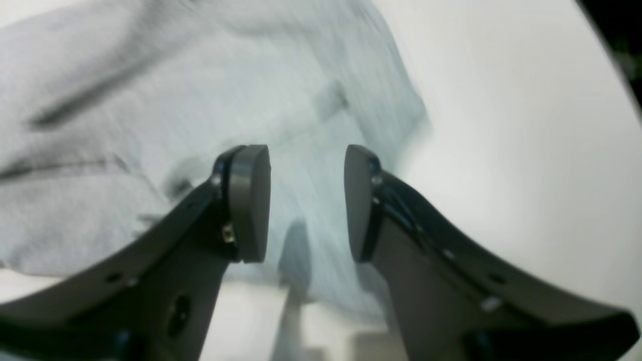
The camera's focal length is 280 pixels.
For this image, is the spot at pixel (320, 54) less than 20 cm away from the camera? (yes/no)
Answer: no
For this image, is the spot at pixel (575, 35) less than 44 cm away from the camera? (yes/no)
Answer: yes
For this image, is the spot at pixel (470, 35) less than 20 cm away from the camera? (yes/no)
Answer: no
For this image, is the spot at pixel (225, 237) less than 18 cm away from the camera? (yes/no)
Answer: yes
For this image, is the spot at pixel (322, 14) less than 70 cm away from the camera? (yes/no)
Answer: yes
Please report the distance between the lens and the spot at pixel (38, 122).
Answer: Close to 255 mm.
